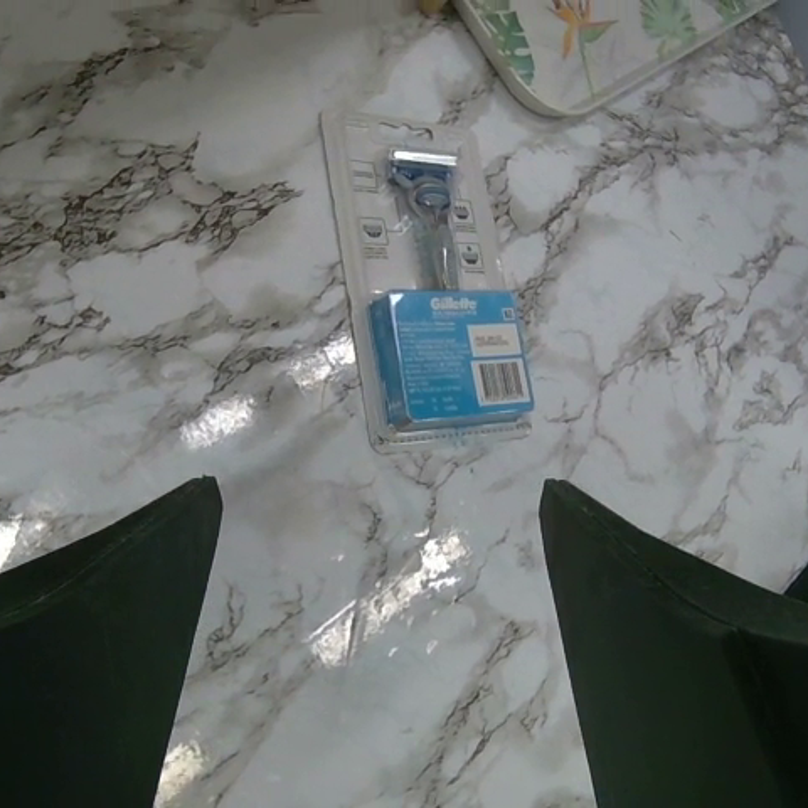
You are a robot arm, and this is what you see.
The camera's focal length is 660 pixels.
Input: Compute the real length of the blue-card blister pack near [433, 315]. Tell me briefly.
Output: Roughly 19.5cm at its longest.
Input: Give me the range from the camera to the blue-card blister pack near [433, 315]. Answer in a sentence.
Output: Its depth is about 34.9cm.
